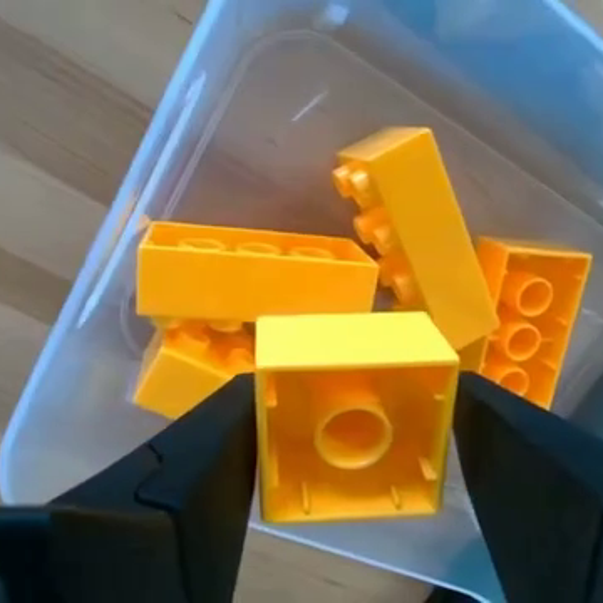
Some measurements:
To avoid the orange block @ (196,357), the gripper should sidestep right.
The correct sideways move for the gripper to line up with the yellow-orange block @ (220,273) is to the left.
